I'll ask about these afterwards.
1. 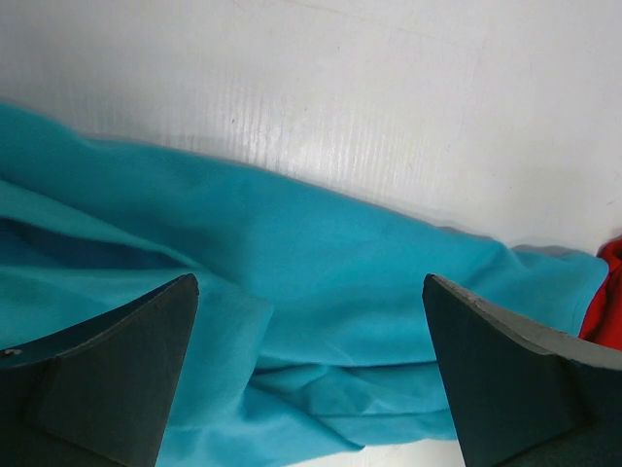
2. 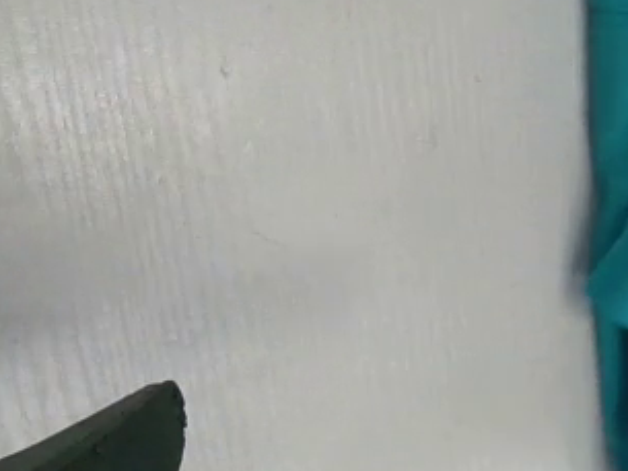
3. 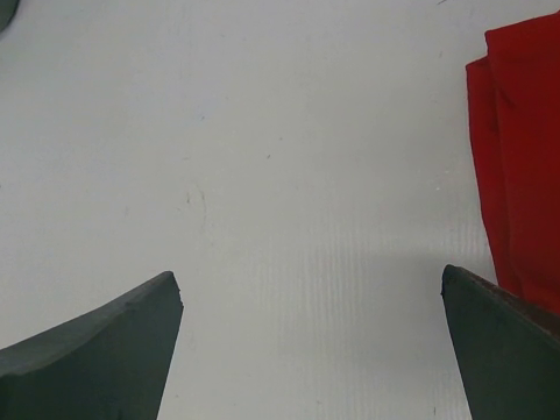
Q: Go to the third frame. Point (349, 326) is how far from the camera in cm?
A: 29.4 centimeters
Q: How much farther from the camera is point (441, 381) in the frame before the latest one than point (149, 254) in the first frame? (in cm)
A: 7.5 centimeters
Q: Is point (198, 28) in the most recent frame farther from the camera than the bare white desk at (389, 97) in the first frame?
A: Yes
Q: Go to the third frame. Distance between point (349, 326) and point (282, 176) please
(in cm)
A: 11.8 centimeters
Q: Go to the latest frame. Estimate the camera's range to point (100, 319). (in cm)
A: 10.5 centimeters
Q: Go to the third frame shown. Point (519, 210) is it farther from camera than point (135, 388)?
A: Yes
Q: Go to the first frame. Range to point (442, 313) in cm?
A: 12.8 centimeters
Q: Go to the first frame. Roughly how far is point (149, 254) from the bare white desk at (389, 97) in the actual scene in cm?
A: 15.3 centimeters
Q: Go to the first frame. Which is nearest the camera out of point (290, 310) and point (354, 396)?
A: Point (290, 310)
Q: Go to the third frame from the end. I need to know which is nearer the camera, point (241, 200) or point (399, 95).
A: Point (241, 200)
